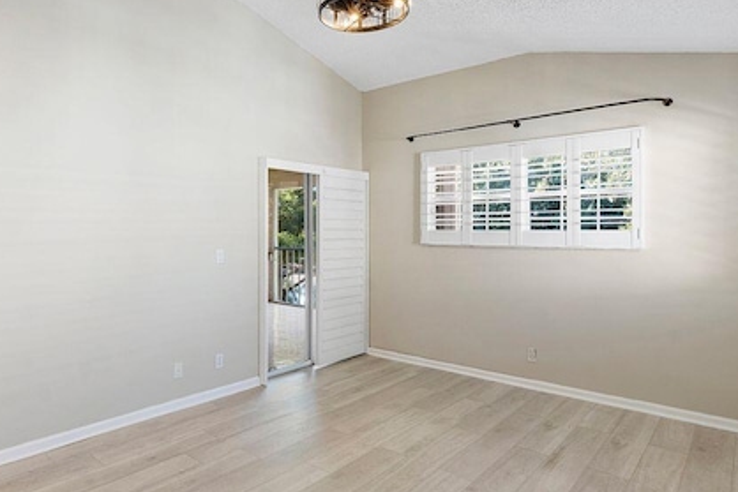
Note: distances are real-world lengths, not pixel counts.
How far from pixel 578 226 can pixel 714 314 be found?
3.47ft

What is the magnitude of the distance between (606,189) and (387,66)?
2.26 meters

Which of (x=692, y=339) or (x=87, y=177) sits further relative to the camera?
(x=692, y=339)

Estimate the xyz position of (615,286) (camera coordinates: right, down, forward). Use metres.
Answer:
(1.88, 0.31, 4.14)

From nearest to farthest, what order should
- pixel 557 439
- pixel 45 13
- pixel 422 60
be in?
1. pixel 45 13
2. pixel 557 439
3. pixel 422 60

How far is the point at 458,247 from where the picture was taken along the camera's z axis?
4.93 meters

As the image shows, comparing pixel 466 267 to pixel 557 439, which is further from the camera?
pixel 466 267

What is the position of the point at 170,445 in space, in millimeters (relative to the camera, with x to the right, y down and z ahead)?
(-1304, 1296, 3161)

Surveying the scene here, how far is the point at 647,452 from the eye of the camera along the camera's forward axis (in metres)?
3.39

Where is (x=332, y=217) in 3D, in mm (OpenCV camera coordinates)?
(-396, -296, 5098)

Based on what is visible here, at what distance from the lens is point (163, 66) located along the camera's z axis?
3584 millimetres

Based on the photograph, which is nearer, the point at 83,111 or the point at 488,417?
the point at 83,111

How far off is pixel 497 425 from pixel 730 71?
293 cm

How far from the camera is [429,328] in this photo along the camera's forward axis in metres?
5.13

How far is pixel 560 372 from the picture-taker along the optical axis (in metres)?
4.42

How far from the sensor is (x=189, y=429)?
3.42m

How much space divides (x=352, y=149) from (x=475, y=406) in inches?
113

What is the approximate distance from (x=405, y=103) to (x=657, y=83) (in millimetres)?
2218

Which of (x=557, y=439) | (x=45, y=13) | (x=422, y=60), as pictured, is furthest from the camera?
(x=422, y=60)

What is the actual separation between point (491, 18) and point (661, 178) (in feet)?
5.64

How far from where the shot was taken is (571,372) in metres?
4.37

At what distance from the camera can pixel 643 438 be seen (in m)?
3.60

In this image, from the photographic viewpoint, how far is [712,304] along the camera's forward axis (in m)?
3.81
